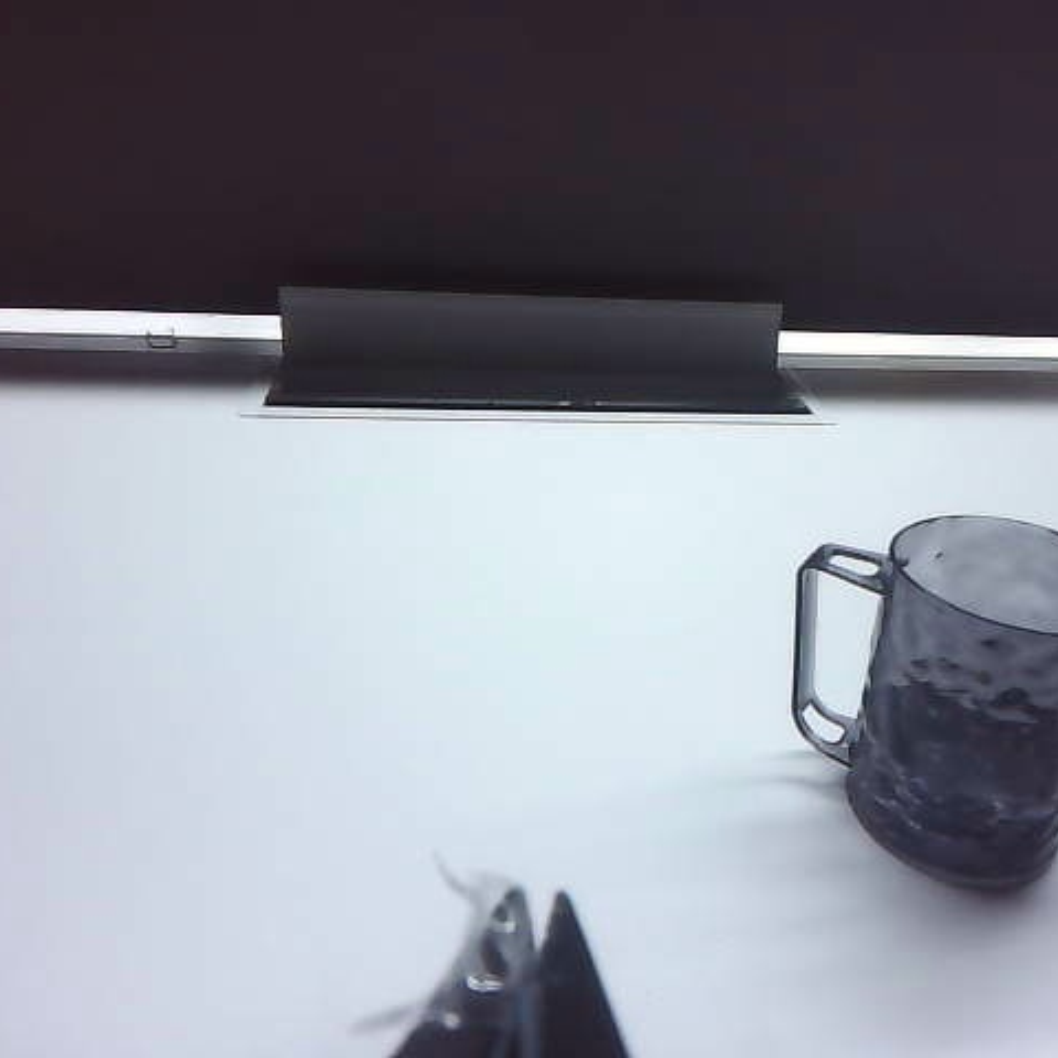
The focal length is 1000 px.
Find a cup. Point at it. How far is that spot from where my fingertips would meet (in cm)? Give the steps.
Where the fingertips would meet: pixel (531, 932), depth ~ 9.5 cm
Cup: pixel (999, 781), depth ~ 30.4 cm
Ahead = object depth - fingertip depth = 30.4 - 9.5 = 20.9 cm
Right of the fingertips ~ 12.1 cm
Down from the fingertips ~ 3.8 cm
Straight-line distance = sqrt(ahead**2 + right**2 + down**2) = sqrt(20.9**2 + 12.1**2 + 3.8**2) = 24.4 cm
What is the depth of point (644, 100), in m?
0.69
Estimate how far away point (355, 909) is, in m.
0.30
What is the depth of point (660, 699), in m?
0.40
